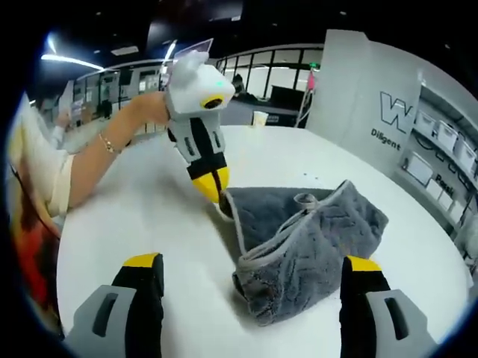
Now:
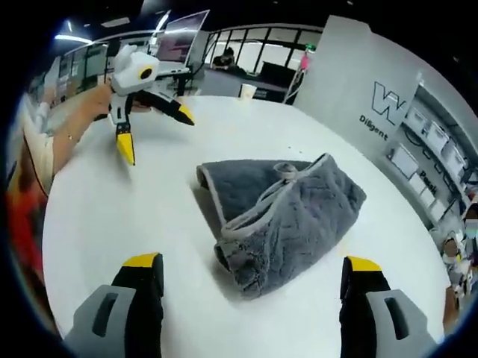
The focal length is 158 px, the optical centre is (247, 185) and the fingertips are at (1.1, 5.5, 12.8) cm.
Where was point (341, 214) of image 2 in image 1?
[362, 241]
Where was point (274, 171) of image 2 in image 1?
[294, 202]
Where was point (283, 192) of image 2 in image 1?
[302, 222]
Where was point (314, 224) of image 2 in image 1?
[333, 253]
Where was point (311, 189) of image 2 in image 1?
[330, 219]
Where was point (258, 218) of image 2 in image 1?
[275, 249]
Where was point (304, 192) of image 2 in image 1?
[323, 221]
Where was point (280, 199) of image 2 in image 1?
[298, 229]
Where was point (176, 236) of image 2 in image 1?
[196, 266]
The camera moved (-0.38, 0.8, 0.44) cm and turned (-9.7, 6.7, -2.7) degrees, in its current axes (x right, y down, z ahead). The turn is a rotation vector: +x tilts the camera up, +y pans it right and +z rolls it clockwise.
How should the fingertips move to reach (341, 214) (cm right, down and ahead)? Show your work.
In image 1: (362, 241)
Lens distortion: too large to triangulate
Depth by eye ≈ 20.1 cm
Right of the camera ≈ 13.9 cm
Down from the camera ≈ 4.2 cm
From the fingertips = (right, down, depth) - fingertips = (13.9, 4.2, 20.1) - (1.1, 5.5, 12.8) = (12.8, -1.3, 7.3) cm
Between the fingers? no
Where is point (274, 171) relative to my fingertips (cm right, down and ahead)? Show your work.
In image 1: (294, 202)
Lens distortion: small
Without the rotation = (294, 202) rotated by (9.7, -6.7, 2.7) degrees = (274, 177)
Shift in y = 177 - 171 = 6 px, too small to triangulate
Depth by eye ≈ 22.0 cm
Right of the camera = (x - centre x) · depth / focal length = (274 - 247) · 22.0 / 158 = 3.8 cm
Down from the camera = (y - centre y) · depth / focal length = (171 - 185) · 22.0 / 158 = -1.9 cm
From the fingertips = (right, down, depth) - fingertips = (3.8, -1.9, 22.0) - (1.1, 5.5, 12.8) = (2.7, -7.4, 9.2) cm
Between the fingers? no
